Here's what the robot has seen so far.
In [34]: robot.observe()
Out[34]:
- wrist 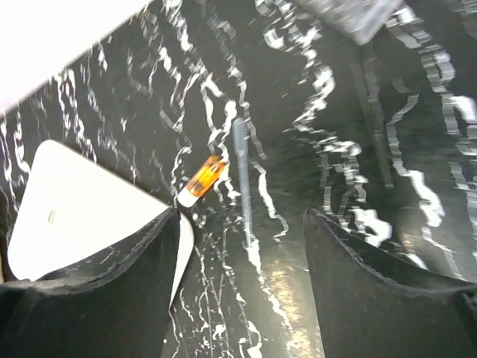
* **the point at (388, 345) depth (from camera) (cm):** 6
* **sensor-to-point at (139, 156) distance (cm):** 42
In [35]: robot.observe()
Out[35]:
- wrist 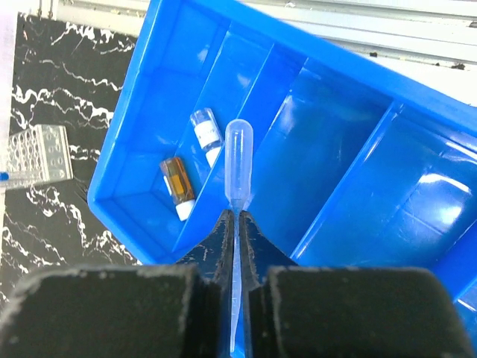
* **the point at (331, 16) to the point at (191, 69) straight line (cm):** 13
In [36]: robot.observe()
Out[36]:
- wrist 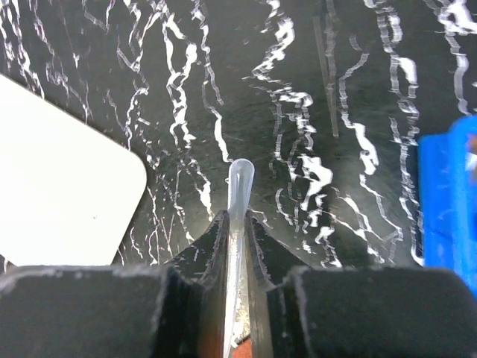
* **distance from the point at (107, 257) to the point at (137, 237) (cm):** 4
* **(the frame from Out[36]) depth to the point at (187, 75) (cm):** 33
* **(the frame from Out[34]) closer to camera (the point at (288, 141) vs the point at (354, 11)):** point at (354, 11)
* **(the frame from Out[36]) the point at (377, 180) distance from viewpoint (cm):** 29
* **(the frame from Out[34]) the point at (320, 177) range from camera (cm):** 32
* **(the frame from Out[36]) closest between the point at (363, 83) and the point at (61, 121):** point at (363, 83)
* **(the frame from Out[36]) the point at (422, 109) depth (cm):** 28
